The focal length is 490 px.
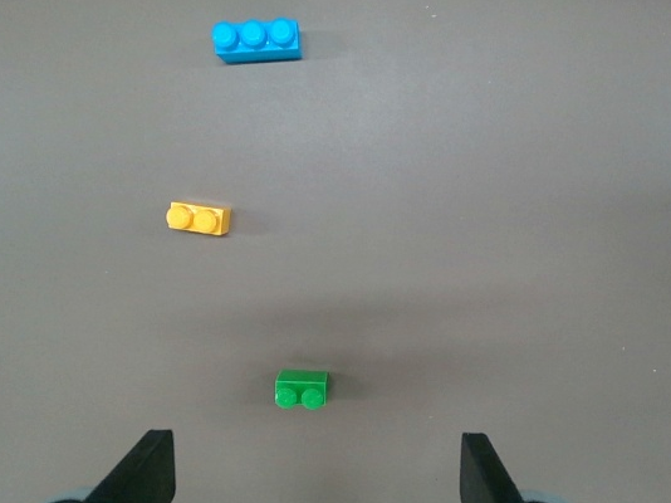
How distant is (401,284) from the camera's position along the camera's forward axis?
0.619 m

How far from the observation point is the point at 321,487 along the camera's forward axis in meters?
0.660

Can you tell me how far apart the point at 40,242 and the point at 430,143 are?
50.6 cm

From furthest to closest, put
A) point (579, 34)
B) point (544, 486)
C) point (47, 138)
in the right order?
1. point (544, 486)
2. point (47, 138)
3. point (579, 34)

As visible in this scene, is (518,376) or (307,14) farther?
(518,376)

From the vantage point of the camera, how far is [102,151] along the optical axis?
0.609 meters

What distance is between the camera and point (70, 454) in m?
0.665

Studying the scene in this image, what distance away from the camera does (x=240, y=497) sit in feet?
2.185

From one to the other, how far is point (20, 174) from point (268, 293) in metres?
0.341

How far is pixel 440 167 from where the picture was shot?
59.8 centimetres

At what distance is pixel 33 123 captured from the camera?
1.990 feet

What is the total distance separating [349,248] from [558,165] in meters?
0.278

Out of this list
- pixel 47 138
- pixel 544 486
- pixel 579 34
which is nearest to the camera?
pixel 579 34

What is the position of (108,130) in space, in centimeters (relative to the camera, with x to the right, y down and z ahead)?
(-27.8, -14.8, 60.5)

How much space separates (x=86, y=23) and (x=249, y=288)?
1.218 feet

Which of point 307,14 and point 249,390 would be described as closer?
point 307,14

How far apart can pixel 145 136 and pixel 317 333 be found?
1.068ft

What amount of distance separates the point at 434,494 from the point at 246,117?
55.6 cm

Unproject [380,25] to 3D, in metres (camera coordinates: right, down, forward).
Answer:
(0.053, -0.267, 0.578)

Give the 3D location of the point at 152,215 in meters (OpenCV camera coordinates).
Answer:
(-0.229, -0.045, 0.617)

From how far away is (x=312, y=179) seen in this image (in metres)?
0.605

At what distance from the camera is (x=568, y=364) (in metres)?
0.625

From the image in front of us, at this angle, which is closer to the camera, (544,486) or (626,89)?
(626,89)
